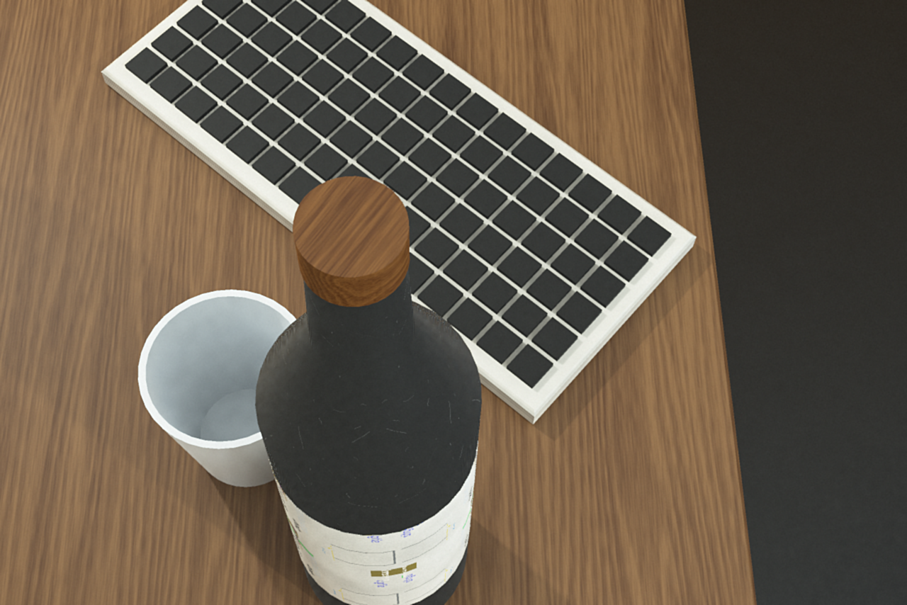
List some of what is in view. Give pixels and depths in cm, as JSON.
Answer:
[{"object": "keyboard", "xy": [442, 146], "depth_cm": 69.2}]

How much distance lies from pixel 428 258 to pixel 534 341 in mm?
68

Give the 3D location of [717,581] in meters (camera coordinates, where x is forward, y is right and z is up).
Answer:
(0.607, 0.121, -0.128)

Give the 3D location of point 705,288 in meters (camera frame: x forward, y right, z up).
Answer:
(0.674, 0.128, 0.007)

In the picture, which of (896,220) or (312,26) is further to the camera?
(896,220)

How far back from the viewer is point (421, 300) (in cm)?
65.1

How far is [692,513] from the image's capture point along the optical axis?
0.62m

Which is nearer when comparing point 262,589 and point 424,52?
point 262,589

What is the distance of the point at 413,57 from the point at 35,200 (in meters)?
0.21

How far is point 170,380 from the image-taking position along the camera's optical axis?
0.59m

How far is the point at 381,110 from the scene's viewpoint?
2.290ft

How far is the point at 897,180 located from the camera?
1.71 metres

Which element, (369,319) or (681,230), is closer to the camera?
(369,319)

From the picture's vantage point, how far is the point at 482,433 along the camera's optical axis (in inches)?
25.08

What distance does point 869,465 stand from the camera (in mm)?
1535

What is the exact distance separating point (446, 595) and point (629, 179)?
24.6 cm

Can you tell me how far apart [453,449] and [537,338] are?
0.711 feet

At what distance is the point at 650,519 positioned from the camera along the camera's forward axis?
620 millimetres
